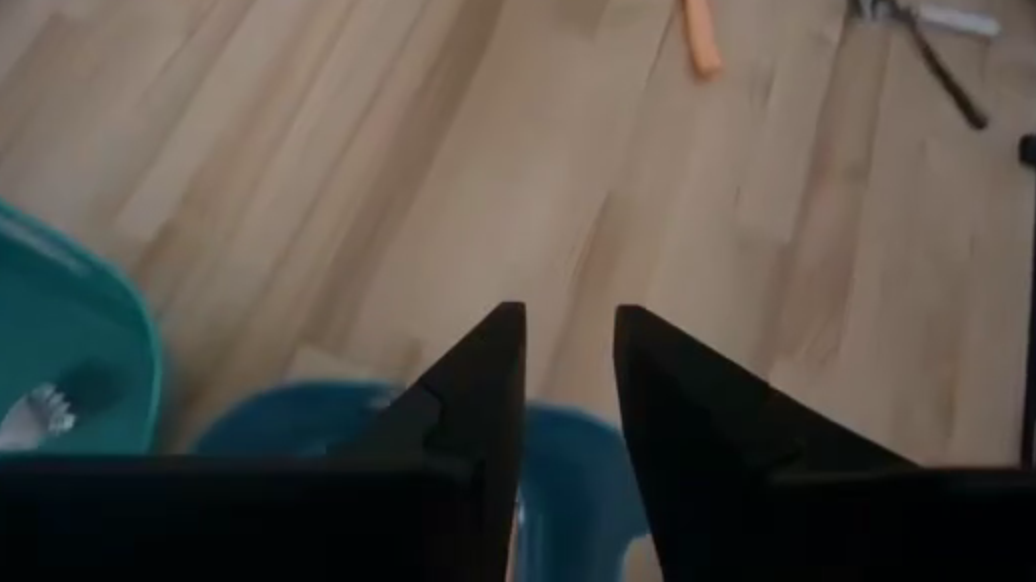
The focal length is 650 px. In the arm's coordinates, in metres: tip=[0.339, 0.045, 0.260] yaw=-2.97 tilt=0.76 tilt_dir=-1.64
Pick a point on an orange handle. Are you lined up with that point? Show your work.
Orange handle: pixel (703, 41)
Where the gripper would land if lowered straight down: (431, 446)
Gap right in the picture ≈ 0.180 m
Gap up in the picture ≈ 0.283 m
Picture right, in the arm's axes = (cos(yaw), sin(yaw)) = (cos(-2.97), sin(-2.97)) = (-0.985, -0.171)
Picture up, in the arm's axes = (-sin(yaw), cos(yaw)) = (0.171, -0.985)
Move = gap right × picture right + gap up × picture up = 0.180 × (-0.985, -0.171) + 0.283 × (0.171, -0.985) = (-0.129, -0.310) m
Target = tip + move = (0.339, 0.045) + (-0.129, -0.310) = (0.210, -0.265) m
Distance to move = √((-0.129)² + (-0.310)²) = 0.336 m
Lined up (within 0.02 m)? 0.336 ≥ 0.02, so no
